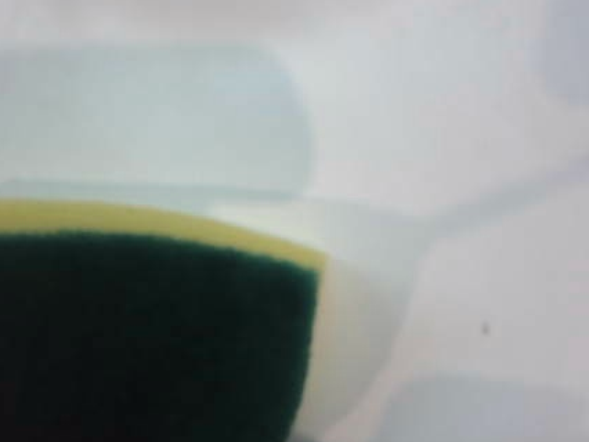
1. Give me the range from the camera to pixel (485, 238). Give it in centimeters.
Approx. 9.6 centimeters
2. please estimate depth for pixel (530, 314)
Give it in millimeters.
Approx. 95 millimeters
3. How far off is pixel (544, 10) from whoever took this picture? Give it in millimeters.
Approx. 96 millimeters
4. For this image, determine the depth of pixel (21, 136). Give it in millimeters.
Approx. 108 millimeters
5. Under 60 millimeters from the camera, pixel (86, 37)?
No
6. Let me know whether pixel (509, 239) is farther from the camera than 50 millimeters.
Yes
